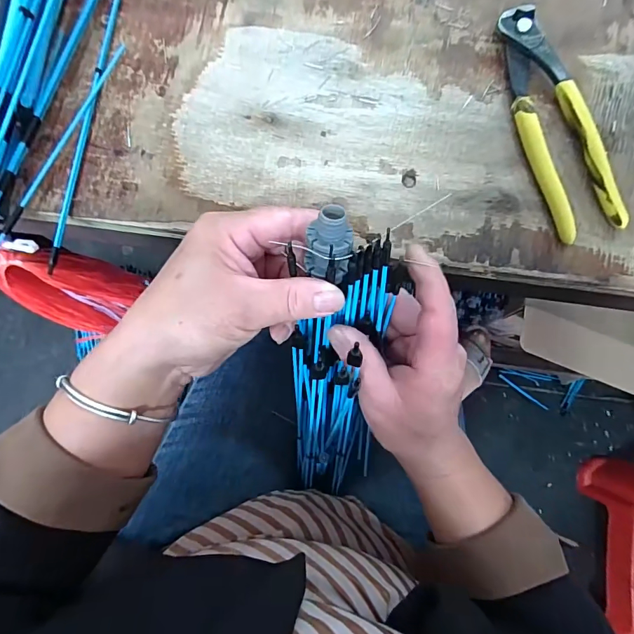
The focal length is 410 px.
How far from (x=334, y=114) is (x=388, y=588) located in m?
0.33

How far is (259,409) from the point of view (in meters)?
0.40

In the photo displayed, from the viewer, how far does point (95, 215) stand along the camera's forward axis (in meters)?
0.29

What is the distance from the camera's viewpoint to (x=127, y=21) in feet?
1.03

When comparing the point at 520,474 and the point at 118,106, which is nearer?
the point at 118,106

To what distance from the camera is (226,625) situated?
16.9 cm

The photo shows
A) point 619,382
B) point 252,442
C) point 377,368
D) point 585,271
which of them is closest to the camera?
point 377,368

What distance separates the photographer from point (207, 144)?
29.7 cm

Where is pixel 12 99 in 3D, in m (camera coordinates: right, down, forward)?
(-0.197, -0.139, 0.278)

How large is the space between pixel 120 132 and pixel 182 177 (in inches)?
2.19

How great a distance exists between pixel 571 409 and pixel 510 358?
196 millimetres

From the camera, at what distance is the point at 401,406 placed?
22.4 centimetres

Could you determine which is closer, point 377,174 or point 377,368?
point 377,368

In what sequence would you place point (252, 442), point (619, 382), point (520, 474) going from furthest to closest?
point (520, 474)
point (619, 382)
point (252, 442)

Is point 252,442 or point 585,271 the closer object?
point 585,271

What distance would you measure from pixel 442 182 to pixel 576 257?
4.07 inches

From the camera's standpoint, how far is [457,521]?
0.806 feet

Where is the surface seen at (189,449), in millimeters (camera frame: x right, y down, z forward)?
(-120, 127, 378)

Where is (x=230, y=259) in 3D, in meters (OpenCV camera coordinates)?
(-0.042, -0.027, 0.203)

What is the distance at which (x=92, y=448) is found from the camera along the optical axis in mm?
210

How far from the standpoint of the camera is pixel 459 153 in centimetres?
29.5

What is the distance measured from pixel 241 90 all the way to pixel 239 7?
0.214 feet

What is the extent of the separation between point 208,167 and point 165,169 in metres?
0.03
